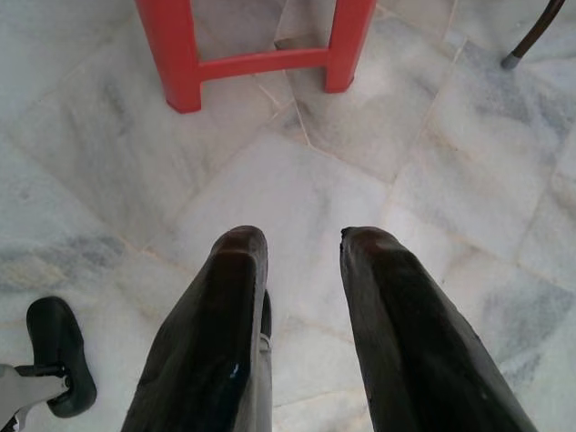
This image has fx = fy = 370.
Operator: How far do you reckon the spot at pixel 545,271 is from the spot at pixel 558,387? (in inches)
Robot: 8.4 in
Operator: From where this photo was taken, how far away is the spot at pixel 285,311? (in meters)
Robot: 0.642 m
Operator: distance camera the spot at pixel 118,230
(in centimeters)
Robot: 63.1 cm
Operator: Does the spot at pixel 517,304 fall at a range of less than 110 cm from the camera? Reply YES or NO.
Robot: YES
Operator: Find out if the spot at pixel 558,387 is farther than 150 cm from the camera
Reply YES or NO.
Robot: NO
